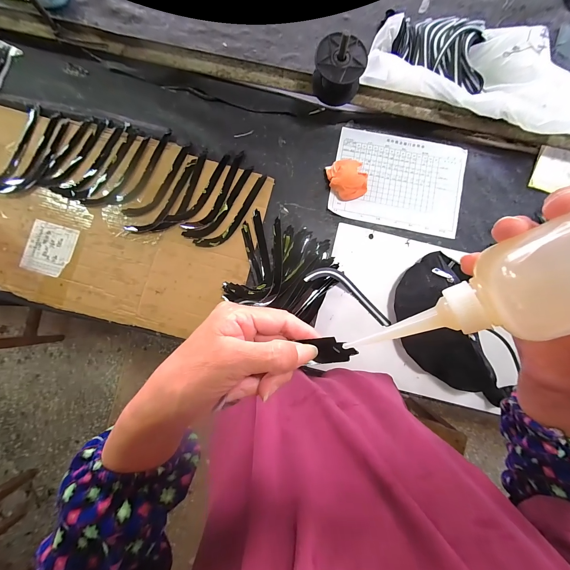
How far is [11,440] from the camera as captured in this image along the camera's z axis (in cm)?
140.6

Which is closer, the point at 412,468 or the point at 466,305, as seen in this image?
the point at 466,305

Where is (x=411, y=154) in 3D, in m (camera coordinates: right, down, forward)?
(0.295, -0.303, 0.601)

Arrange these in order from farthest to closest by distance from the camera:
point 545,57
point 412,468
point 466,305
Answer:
point 545,57 → point 412,468 → point 466,305

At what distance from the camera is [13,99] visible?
59.3 cm

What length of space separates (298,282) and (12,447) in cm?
196.3

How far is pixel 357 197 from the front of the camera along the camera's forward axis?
57.3 centimetres

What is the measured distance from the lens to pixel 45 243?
57.5 cm

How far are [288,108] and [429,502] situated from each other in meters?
0.698

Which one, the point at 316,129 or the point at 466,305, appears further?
the point at 316,129

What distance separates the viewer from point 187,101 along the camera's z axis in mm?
604

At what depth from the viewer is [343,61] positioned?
1.559 ft

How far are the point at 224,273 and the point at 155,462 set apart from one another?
407mm

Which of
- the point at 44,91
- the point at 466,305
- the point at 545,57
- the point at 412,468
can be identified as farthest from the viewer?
the point at 44,91

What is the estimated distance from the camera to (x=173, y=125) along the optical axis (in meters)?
0.599

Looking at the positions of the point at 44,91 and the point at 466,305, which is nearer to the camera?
the point at 466,305

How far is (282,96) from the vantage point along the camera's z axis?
0.579 metres

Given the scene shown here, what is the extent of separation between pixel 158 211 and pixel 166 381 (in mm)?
521

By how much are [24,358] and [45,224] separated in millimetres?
1330

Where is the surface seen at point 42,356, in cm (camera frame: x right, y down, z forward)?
(-133.2, 39.5, 142.1)

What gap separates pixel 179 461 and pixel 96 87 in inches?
32.34

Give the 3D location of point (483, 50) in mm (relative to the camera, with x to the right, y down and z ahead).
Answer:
(452, -534, 589)

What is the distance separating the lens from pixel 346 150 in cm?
59.6
